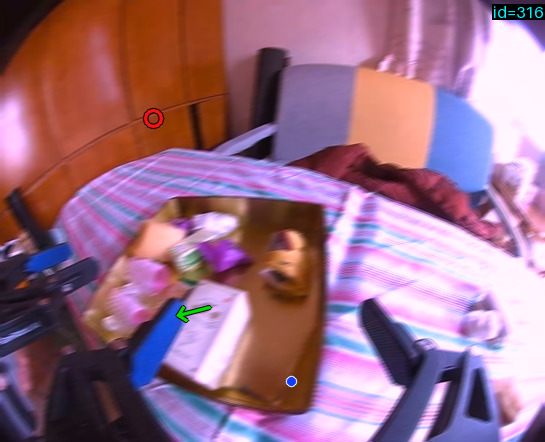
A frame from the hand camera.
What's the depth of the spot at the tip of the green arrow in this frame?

3.9 inches, roughly.

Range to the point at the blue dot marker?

7.0 inches or so.

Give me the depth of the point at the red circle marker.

Around 31.6 inches.

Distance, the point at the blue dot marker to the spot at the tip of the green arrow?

approx 5.8 inches

